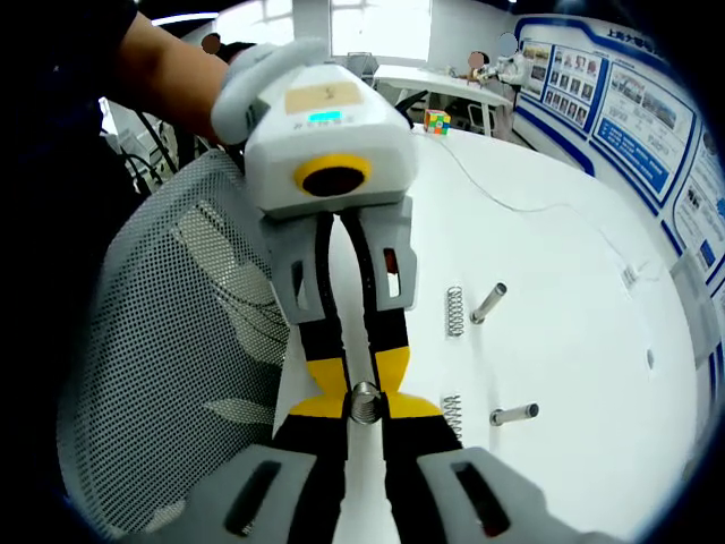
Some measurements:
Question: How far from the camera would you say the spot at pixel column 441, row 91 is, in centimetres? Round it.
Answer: roughly 138 cm

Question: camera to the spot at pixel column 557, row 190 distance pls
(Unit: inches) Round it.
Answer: roughly 16 in

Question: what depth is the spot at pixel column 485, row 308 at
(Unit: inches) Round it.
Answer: roughly 8 in

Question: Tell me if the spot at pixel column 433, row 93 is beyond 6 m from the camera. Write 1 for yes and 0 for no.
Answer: 0

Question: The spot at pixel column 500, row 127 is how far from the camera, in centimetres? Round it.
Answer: roughly 181 cm

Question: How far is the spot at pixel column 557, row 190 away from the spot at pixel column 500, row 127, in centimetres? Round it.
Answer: roughly 216 cm

